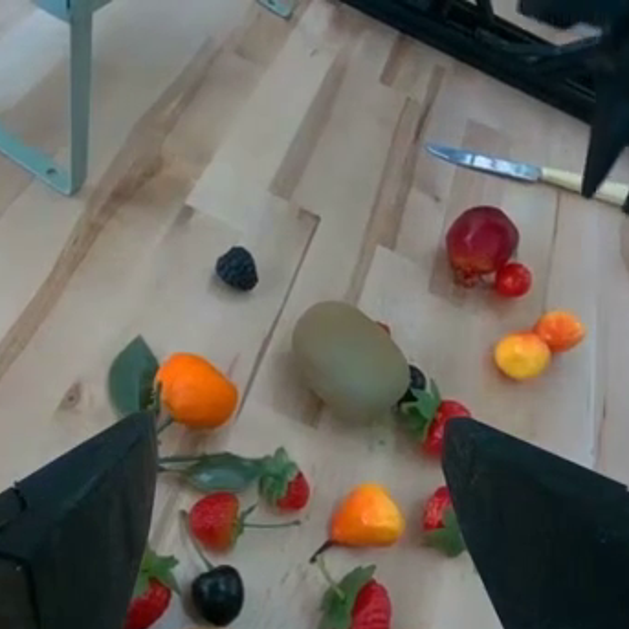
Is the kiwi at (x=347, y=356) out of reach for the gripper fingertips if they can only go 40cm in a straight line?
(a) Yes (b) No
-> b
Considering only the vertical axis of the image, is the leaf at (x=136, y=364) down or up from the blackberry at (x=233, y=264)?
(a) down (b) up
-> a
Measured against the blackberry, does the kiwi sit left or right in the frame?
(a) right (b) left
-> a
To back off from the leaf, should the gripper slide right or left?
(a) left (b) right
-> b
Which way along the image's horizontal axis does the red apple need to go to meet the blackberry? Choose left or right.
(a) left (b) right
-> a
